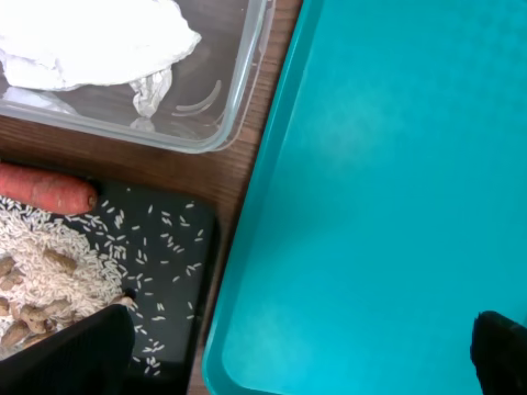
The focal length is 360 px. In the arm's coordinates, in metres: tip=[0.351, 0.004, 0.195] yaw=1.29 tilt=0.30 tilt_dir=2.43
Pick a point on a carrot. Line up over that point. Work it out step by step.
Carrot: pixel (55, 192)
Where the gripper would land: (271, 196)
Offset right in the image ≈ -0.150 m
Offset up in the image ≈ 0.009 m
Image right, in the arm's axes = (cos(yaw), sin(yaw)) = (cos(1.29), sin(1.29)) = (0.277, 0.961)
Image up, in the arm's axes = (-sin(yaw), cos(yaw)) = (-0.961, 0.277)
Move = offset right × image right + offset up × image up = -0.150 × (0.277, 0.961) + 0.009 × (-0.961, 0.277) = (-0.050, -0.142) m
New position = tip + move = (0.351, 0.004) + (-0.050, -0.142) = (0.301, -0.138) m
Distance to move = √((-0.050)² + (-0.142)²) = 0.151 m
Lined up already (within 0.02 m)? 0.151 ≥ 0.02, so no
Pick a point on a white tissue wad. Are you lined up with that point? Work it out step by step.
White tissue wad: pixel (67, 44)
Where the gripper would land: (271, 196)
Offset right in the image ≈ -0.126 m
Offset up in the image ≈ 0.103 m
Image right, in the arm's axes = (cos(yaw), sin(yaw)) = (cos(1.29), sin(1.29)) = (0.277, 0.961)
Image up, in the arm's axes = (-sin(yaw), cos(yaw)) = (-0.961, 0.277)
Move = offset right × image right + offset up × image up = -0.126 × (0.277, 0.961) + 0.103 × (-0.961, 0.277) = (-0.134, -0.093) m
New position = tip + move = (0.351, 0.004) + (-0.134, -0.093) = (0.217, -0.089) m
Distance to move = √((-0.134)² + (-0.093)²) = 0.163 m
Lined up (within 0.02 m)? 0.163 ≥ 0.02, so no
